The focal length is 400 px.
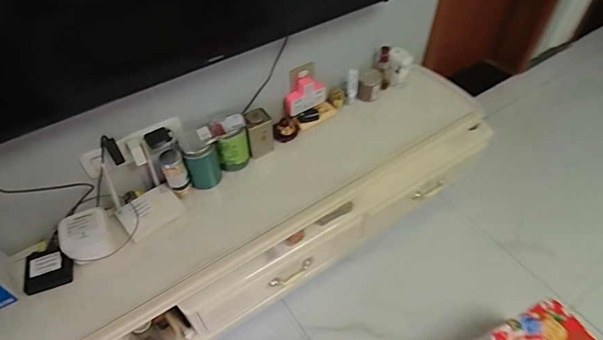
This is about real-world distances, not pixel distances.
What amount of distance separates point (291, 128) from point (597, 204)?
4.604ft

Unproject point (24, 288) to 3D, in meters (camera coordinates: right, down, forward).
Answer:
(-0.647, 0.275, 0.925)

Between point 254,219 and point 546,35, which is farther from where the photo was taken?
point 546,35

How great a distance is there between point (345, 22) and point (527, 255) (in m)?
1.125

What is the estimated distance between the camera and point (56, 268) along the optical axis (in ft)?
3.120

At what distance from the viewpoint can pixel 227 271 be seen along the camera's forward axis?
3.343ft

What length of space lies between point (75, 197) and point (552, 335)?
48.35 inches

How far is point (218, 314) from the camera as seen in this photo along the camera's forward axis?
3.901 feet

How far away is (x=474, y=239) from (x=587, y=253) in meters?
0.427

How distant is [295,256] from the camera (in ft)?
3.875

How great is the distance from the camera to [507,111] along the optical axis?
6.749 ft

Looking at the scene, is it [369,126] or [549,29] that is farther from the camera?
[549,29]

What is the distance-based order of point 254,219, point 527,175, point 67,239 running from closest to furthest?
point 67,239 < point 254,219 < point 527,175

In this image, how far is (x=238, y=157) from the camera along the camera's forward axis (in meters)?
1.137

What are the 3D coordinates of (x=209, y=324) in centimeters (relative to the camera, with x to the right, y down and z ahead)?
(-27.3, 45.6, 117.7)

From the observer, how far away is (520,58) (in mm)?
2151

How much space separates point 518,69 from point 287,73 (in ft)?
5.205

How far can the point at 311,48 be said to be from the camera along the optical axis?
3.865 feet

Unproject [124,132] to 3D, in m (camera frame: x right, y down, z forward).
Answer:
(-0.432, -0.091, 0.969)

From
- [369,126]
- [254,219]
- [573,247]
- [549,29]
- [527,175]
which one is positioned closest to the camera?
[254,219]

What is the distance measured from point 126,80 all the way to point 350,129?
2.353ft

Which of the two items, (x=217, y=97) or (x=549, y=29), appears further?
(x=549, y=29)

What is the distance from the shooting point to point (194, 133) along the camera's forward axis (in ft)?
3.480
